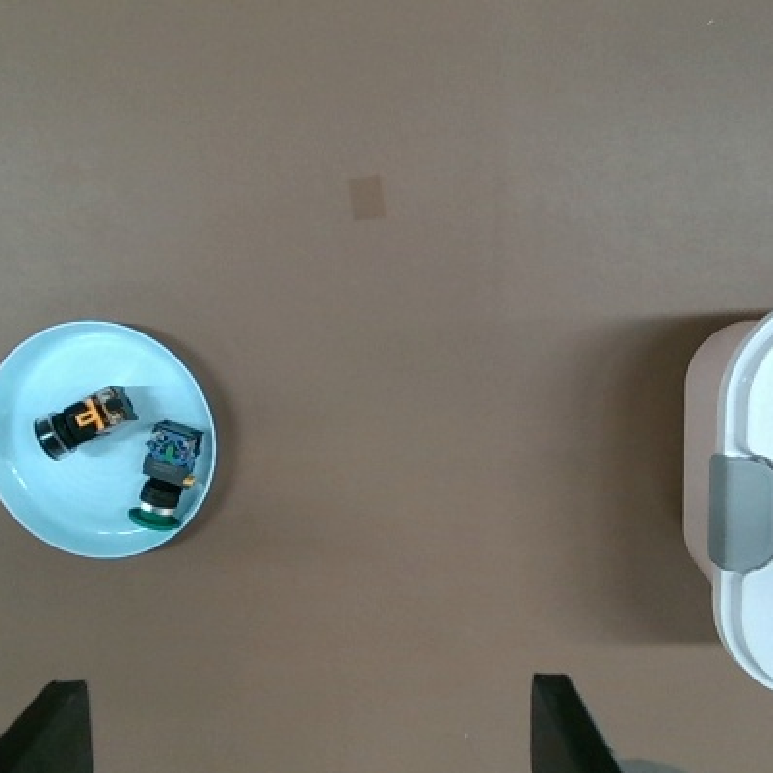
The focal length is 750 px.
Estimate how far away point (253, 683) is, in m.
0.613
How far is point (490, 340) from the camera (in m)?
0.556
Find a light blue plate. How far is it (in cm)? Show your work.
Pixel: (72, 502)
Edges: (97, 322), (97, 558)
Size in the image = 558 - 322 = 236 px
Actual size ≈ 18.3 cm
Distance from the camera = focal length * actual size / size in the image = 750 * 18.3 / 236 = 58.2 cm
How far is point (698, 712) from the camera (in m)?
0.592
